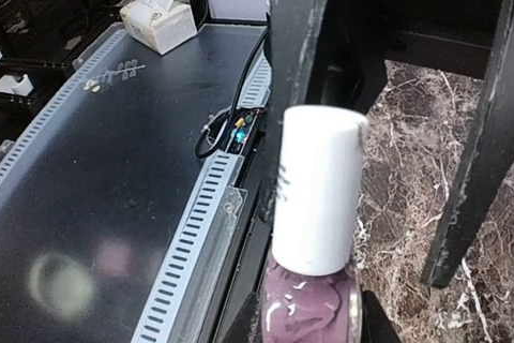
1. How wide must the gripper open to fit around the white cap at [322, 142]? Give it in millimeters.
The white cap at [322, 142]: about 15 millimeters.
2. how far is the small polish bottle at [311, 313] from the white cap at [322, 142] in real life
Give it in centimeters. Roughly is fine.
About 3 centimeters, straight-line.
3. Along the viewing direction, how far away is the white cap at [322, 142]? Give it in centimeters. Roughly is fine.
Depth: 6 centimeters.
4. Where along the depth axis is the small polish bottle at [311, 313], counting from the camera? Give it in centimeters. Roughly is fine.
I'd say 7 centimeters.
